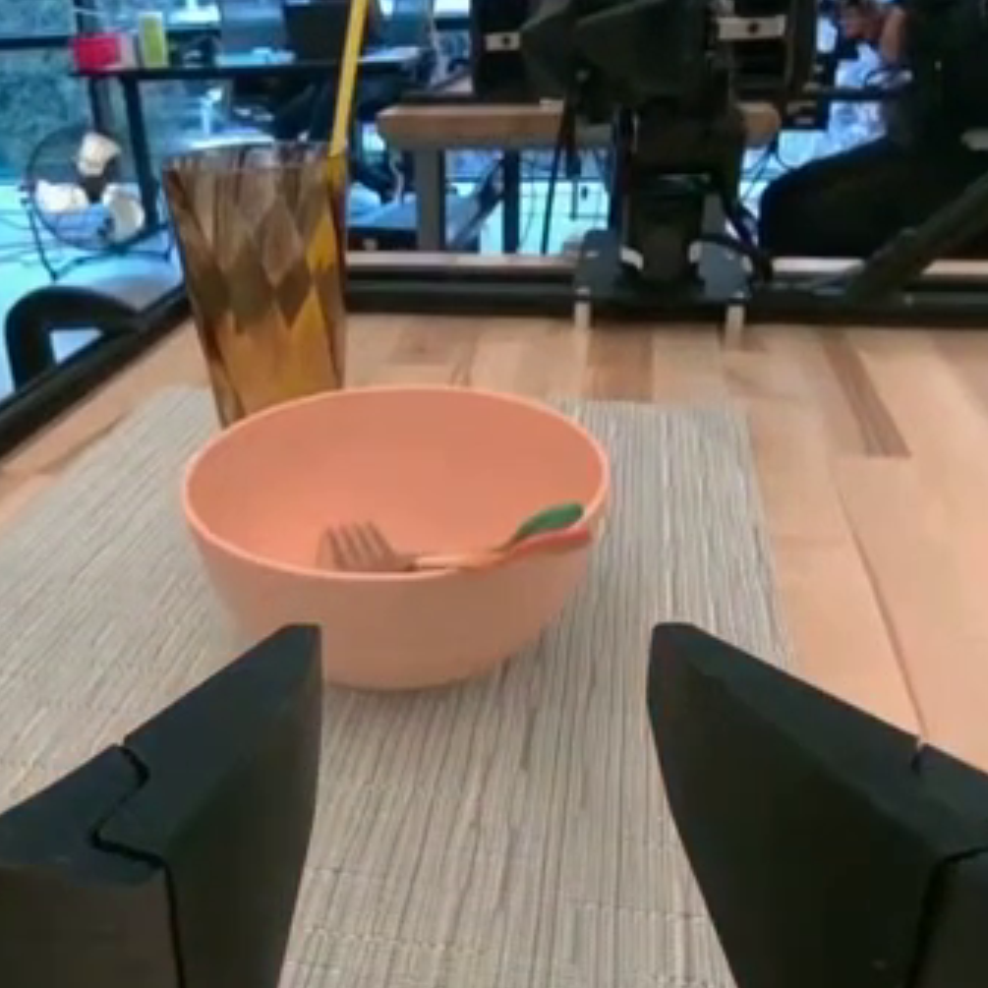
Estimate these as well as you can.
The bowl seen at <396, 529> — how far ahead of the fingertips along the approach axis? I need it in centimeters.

27.3 centimeters.

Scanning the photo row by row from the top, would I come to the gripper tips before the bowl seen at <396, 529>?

No.

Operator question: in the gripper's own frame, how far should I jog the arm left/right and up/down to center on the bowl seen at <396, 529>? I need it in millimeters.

Left 15 millimeters, down 89 millimeters.

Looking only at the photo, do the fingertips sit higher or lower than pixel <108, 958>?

Higher.

